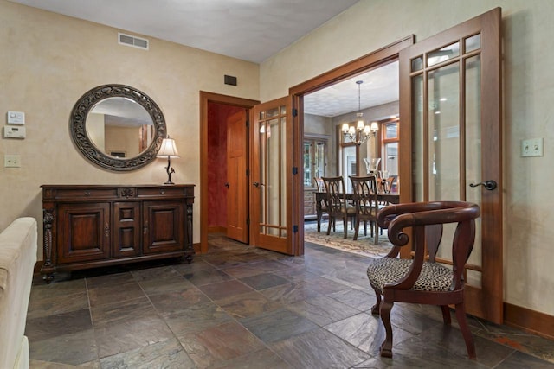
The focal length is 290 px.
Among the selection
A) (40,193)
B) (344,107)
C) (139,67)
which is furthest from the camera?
(344,107)

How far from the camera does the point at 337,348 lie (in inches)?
65.3

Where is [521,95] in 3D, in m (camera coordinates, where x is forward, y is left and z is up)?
(1.90, -1.58, 0.58)

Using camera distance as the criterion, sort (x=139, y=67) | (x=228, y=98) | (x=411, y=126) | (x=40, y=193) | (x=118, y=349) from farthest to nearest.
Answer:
(x=228, y=98)
(x=139, y=67)
(x=40, y=193)
(x=411, y=126)
(x=118, y=349)

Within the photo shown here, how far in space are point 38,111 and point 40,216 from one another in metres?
1.09

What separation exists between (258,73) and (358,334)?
154 inches

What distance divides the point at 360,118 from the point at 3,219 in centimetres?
634

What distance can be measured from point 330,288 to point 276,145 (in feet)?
7.30

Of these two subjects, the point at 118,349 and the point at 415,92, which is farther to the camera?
the point at 415,92

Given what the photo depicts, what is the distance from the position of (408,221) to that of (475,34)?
1.48 metres

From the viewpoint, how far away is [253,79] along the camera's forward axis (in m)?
4.52

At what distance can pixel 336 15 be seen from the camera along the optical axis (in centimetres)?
325

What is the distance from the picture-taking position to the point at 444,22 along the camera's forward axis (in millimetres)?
2307

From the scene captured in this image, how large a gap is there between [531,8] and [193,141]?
351cm

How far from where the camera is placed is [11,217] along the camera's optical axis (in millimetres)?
2941

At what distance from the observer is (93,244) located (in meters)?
2.97

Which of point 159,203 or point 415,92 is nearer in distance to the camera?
point 415,92

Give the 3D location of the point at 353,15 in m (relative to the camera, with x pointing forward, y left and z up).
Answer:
(3.08, -0.80, 1.76)

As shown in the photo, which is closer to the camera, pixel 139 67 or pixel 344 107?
pixel 139 67

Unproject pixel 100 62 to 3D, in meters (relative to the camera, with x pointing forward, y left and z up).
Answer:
(3.39, 2.03, 1.40)

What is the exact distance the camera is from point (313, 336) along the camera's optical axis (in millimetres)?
1786

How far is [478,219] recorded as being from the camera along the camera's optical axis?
2055 millimetres

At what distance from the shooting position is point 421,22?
2.46 m
